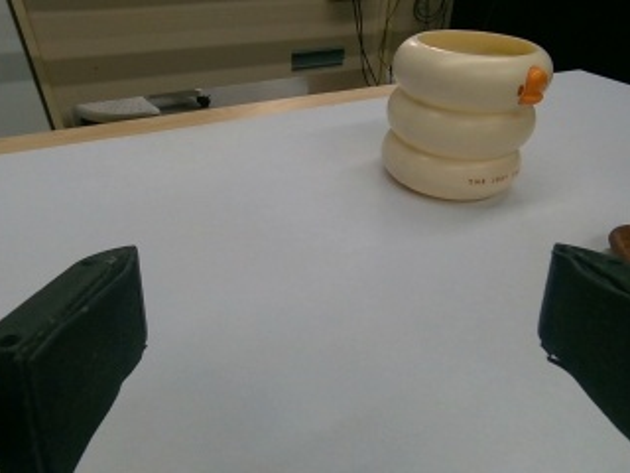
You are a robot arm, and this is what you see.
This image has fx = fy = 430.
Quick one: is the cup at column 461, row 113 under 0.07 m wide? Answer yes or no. No.
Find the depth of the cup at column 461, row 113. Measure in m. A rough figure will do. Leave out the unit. 0.27
